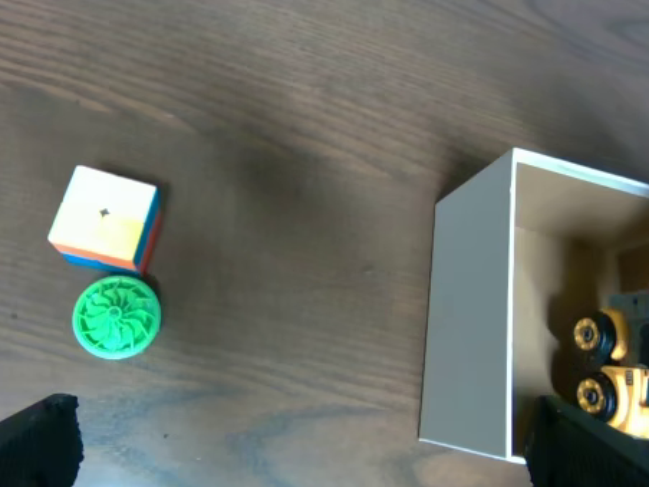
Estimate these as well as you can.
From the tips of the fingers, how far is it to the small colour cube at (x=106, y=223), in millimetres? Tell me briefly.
217 millimetres, roughly.
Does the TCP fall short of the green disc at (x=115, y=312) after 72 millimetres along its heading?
Yes.
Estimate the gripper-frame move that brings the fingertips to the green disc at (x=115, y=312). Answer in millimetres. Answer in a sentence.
The gripper should go 111 millimetres left, 86 millimetres down and 170 millimetres forward.
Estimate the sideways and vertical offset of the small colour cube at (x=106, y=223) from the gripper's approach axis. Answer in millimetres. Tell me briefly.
Shift 112 millimetres left and 32 millimetres down.
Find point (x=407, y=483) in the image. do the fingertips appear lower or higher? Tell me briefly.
The fingertips are higher in the image.
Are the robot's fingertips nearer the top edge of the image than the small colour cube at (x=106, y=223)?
No.
